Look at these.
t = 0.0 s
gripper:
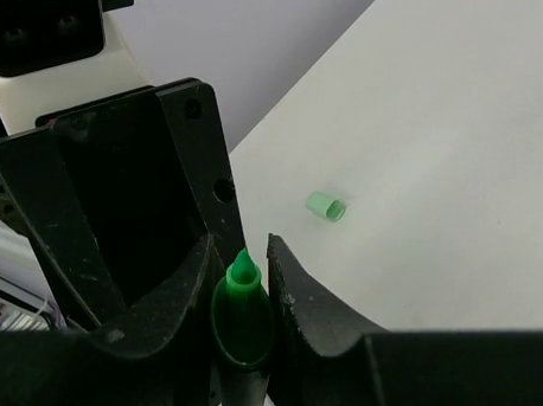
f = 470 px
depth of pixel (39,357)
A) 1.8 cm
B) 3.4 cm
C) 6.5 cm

B

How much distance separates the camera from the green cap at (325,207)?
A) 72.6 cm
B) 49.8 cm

B

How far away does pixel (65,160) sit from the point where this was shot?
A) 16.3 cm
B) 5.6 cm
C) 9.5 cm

A

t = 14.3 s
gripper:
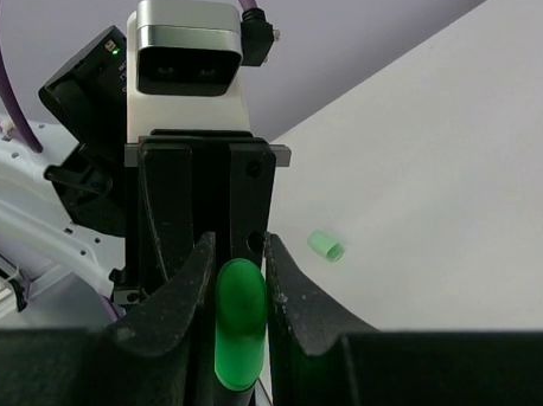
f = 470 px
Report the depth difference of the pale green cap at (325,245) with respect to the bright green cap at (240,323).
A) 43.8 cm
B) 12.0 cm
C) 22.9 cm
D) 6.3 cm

A

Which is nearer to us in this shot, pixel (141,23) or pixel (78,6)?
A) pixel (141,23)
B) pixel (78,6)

A

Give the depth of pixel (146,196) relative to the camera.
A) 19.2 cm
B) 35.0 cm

A

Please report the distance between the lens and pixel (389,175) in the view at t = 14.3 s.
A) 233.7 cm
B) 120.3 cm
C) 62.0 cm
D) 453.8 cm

C

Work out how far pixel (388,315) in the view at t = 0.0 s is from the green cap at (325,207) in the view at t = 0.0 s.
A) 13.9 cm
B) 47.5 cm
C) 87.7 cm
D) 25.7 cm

A

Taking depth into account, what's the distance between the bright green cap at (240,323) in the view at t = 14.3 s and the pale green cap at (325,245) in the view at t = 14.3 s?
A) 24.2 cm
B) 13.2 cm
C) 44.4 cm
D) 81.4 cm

C

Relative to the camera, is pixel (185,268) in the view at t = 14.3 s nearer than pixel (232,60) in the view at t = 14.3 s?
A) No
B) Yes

B

